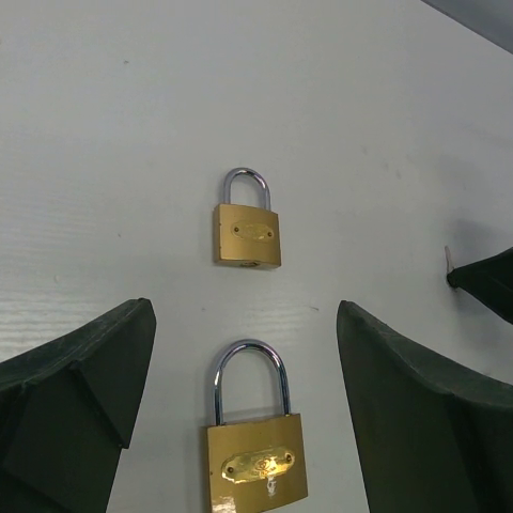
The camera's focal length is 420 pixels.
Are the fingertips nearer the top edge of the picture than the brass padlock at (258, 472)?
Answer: Yes.
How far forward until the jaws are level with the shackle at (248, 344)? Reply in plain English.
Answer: For the fingertips to be even with the shackle at (248, 344), the arm must advance 2 inches.
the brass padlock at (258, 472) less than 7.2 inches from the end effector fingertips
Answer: yes
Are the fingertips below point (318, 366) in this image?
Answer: No.
